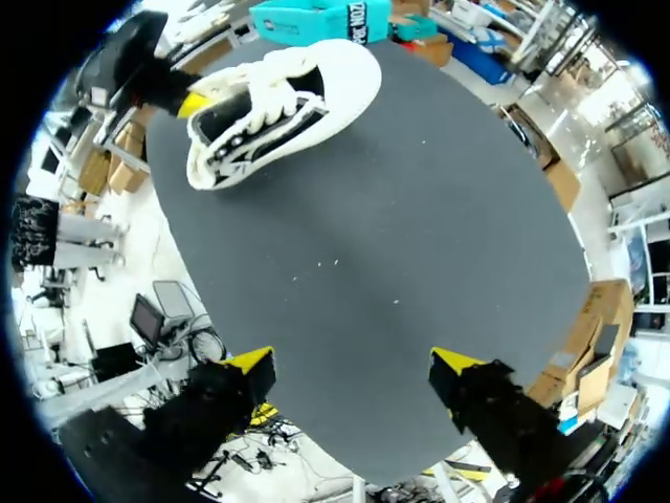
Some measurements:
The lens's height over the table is 29.4 centimeters.
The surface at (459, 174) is 0.0 centimeters above the table.
